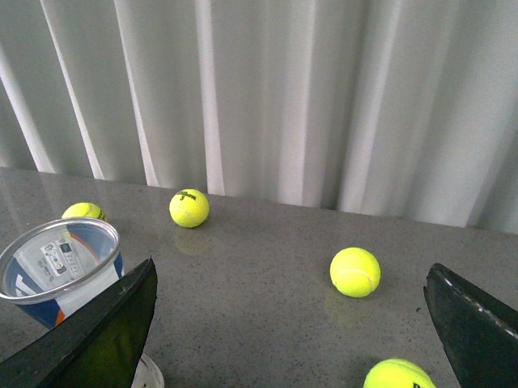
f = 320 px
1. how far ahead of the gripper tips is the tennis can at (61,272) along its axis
11 cm
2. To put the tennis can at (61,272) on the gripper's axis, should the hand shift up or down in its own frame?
down
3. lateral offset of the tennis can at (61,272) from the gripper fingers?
16 cm to the left
